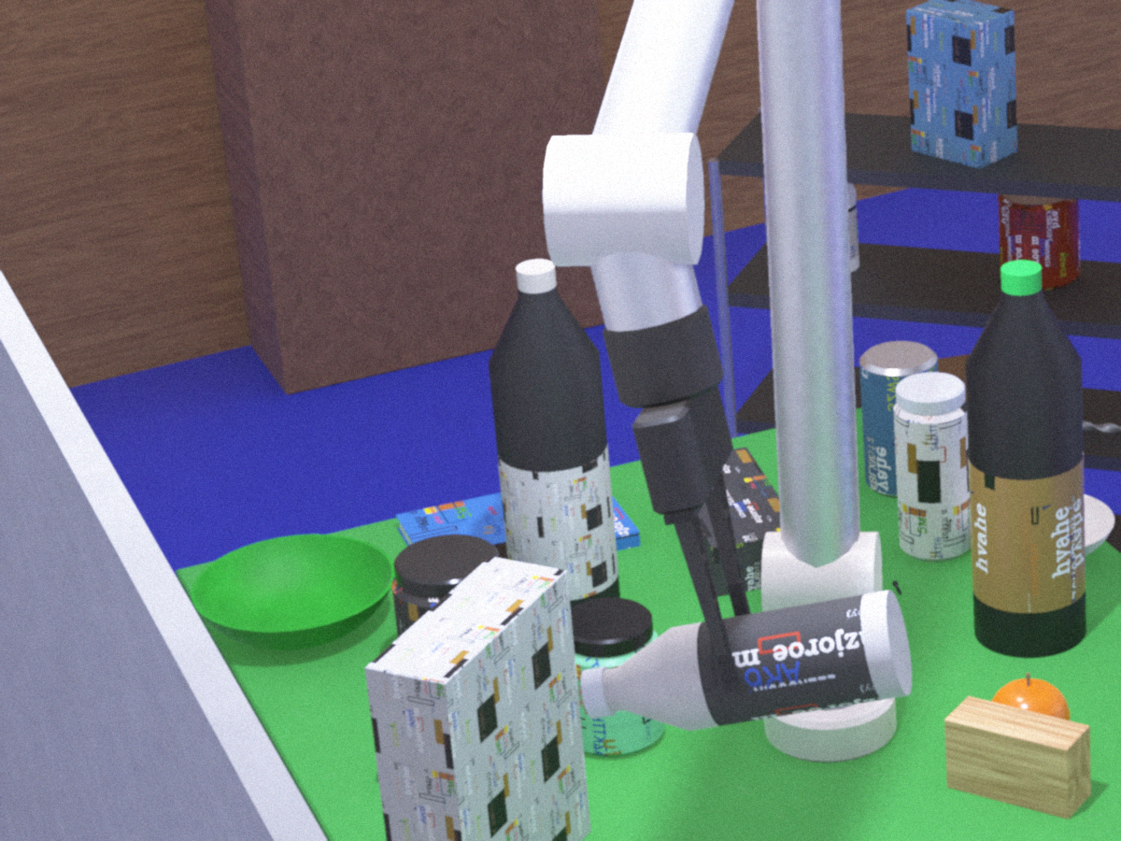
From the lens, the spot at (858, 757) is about 2.43 m away.
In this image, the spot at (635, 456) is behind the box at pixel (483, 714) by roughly 2.64 m.
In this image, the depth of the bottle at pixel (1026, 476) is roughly 2.48 m.
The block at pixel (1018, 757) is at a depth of 2.34 m.
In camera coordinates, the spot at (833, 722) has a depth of 2.42 m.
